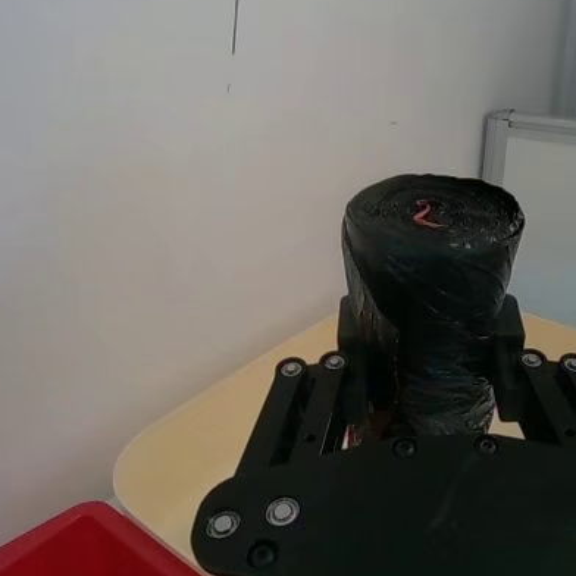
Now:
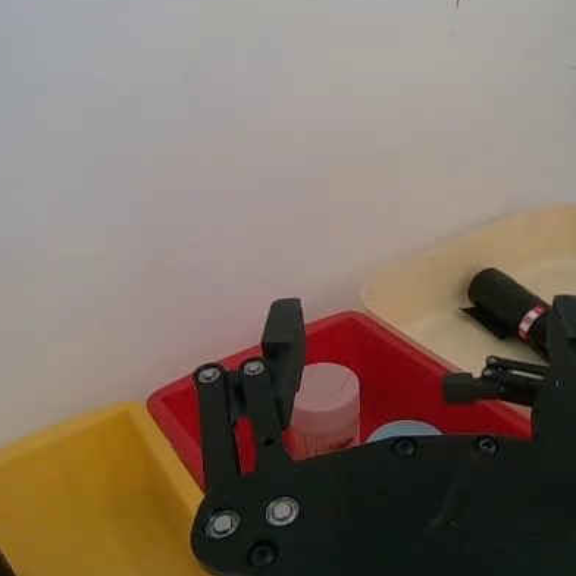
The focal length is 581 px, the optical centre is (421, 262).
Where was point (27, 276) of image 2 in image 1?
out of view
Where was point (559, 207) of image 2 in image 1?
hidden
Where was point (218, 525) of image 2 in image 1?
on the gripper
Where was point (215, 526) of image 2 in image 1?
on the gripper
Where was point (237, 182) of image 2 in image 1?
out of view
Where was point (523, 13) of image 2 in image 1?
[323, 60]
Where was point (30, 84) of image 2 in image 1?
out of view
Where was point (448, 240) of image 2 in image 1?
[251, 343]
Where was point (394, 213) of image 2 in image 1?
[165, 325]
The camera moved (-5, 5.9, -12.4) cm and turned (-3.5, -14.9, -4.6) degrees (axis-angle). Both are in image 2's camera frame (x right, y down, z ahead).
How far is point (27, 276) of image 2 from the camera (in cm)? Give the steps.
In image 1: out of view, so can't triangulate
Depth by eye: about 37.2 cm
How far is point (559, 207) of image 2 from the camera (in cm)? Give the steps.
In image 1: hidden, so can't triangulate
Depth by eye: about 78.1 cm
